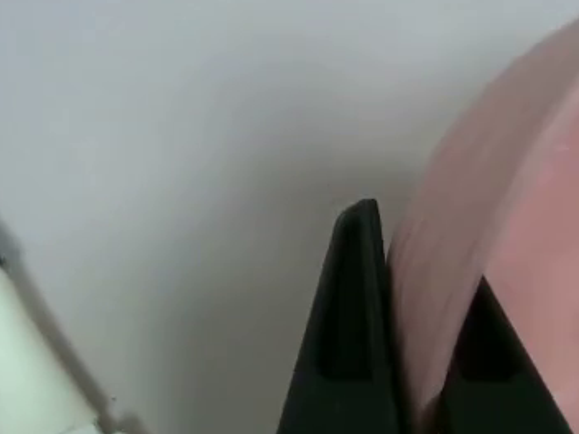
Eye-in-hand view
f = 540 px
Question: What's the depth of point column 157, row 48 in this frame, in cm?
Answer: 19.4 centimeters

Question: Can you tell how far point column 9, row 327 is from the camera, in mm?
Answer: 152 millimeters

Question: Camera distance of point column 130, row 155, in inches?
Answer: 7.1 inches

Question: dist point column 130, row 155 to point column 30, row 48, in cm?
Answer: 4.8 centimeters

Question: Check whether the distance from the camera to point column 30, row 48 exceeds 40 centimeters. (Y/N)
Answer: N

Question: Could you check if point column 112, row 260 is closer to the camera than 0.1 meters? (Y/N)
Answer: N

